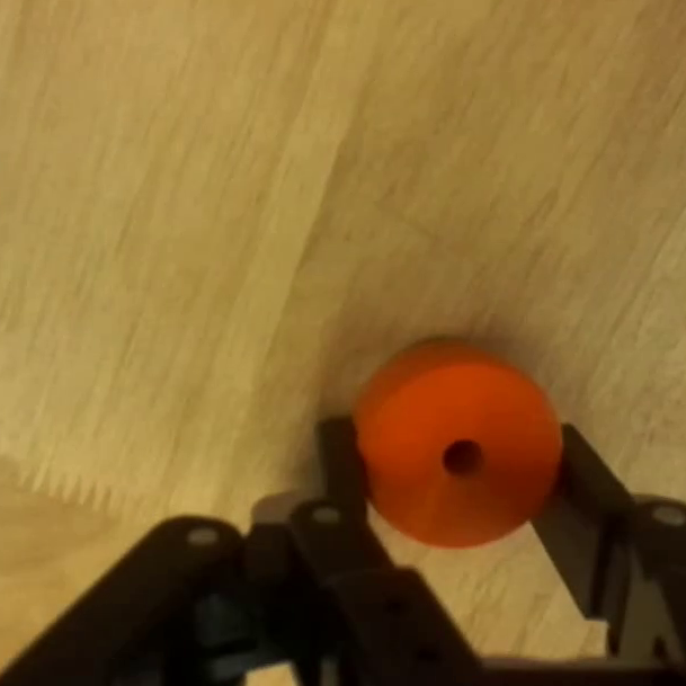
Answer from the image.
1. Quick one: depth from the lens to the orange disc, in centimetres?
14.9
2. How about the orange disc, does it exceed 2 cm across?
yes
